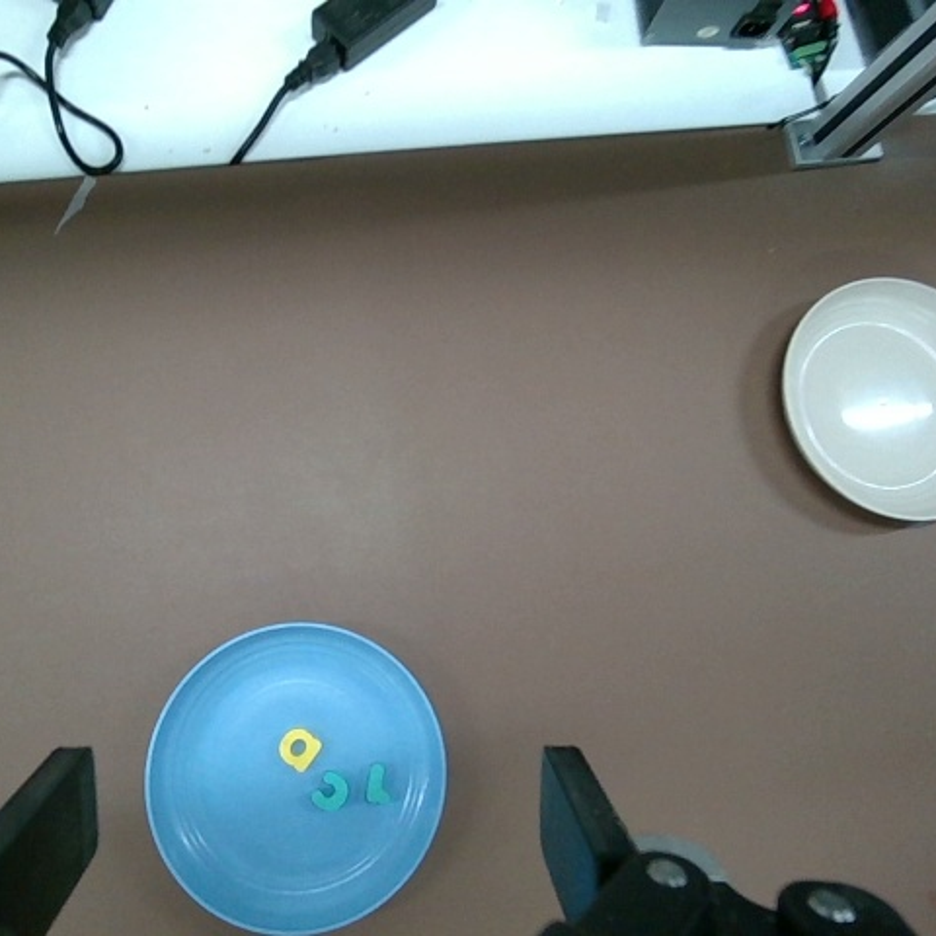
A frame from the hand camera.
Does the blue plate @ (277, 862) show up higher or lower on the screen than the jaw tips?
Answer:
lower
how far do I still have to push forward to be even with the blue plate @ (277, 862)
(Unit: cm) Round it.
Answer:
32 centimeters
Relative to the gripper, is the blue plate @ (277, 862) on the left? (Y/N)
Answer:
Y
